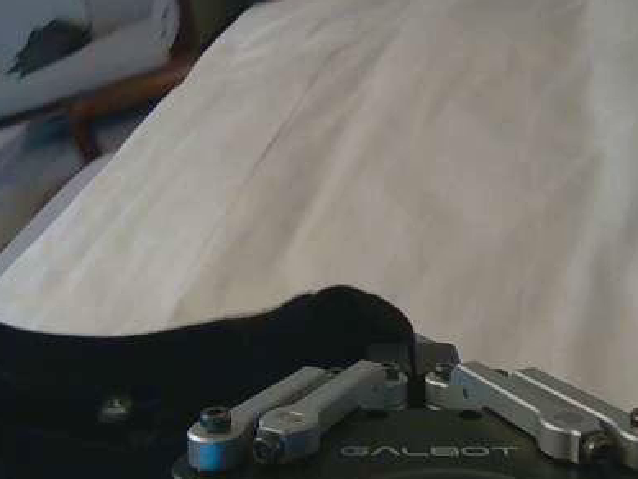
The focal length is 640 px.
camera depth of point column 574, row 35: 70.5 cm
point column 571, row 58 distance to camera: 66.4 cm
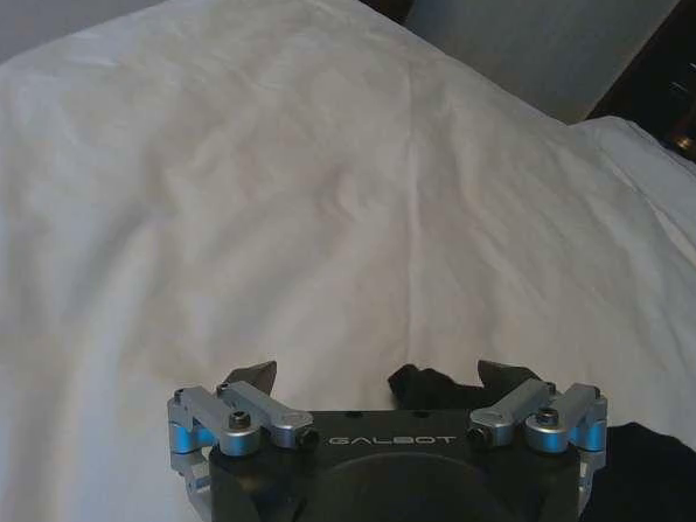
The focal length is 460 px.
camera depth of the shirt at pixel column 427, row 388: 28.4 cm
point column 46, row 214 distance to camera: 27.7 cm
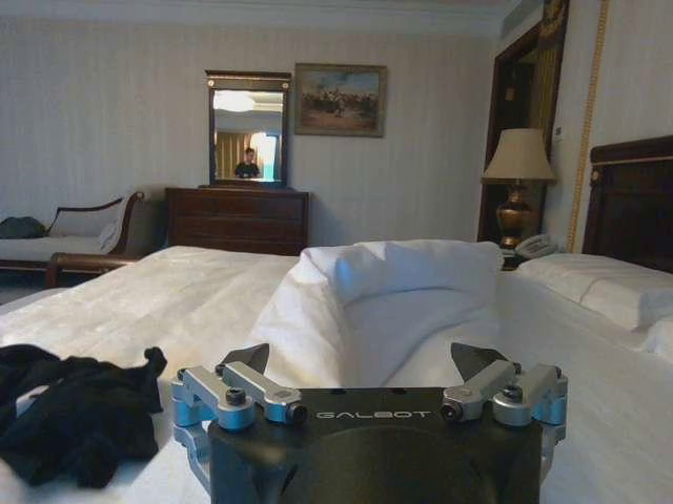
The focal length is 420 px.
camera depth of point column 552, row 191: 248.1 cm
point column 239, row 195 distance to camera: 326.7 cm
